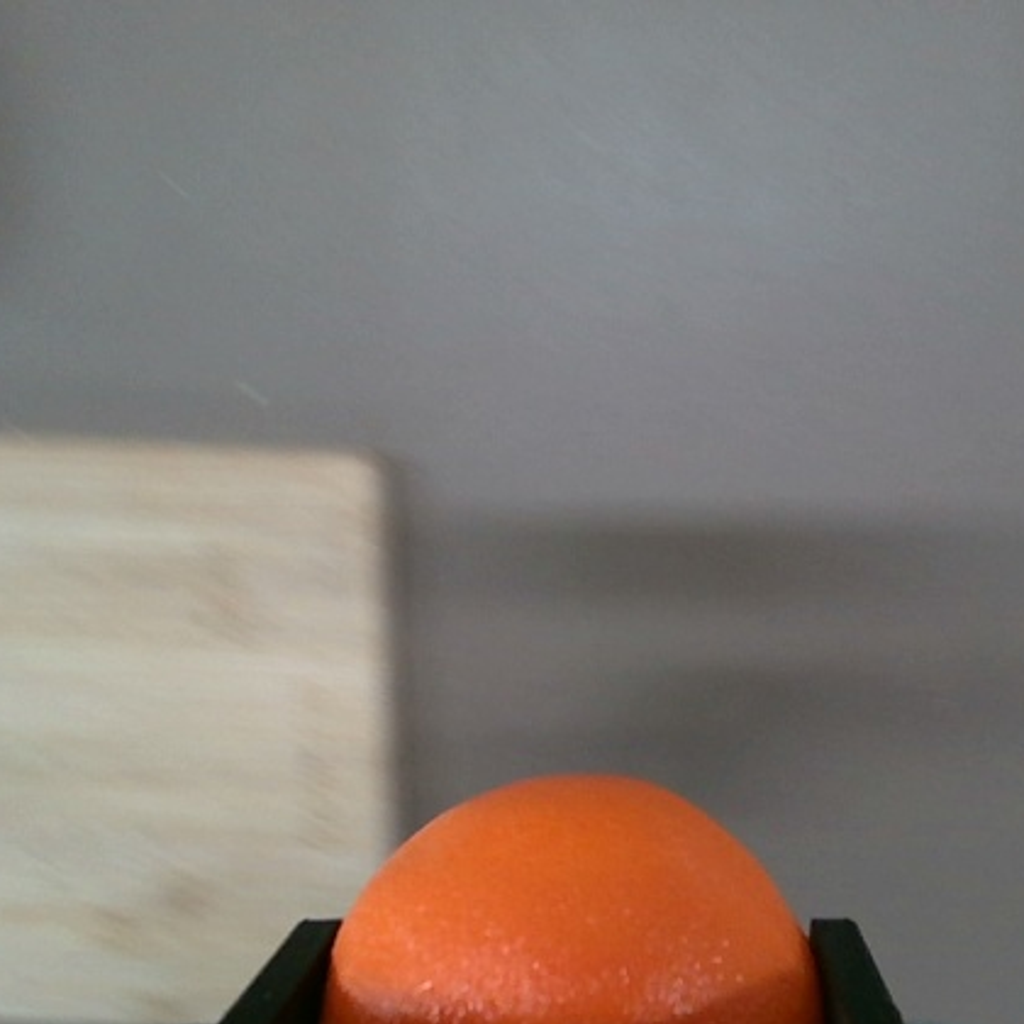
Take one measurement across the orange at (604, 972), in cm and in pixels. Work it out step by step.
Physical size: about 6.9 cm
Edge pixels: (332, 972), (813, 972)
Apparent size = 813 - 332 = 481 px
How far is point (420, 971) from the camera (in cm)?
12.6
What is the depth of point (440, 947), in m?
0.126
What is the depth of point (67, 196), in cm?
32.3
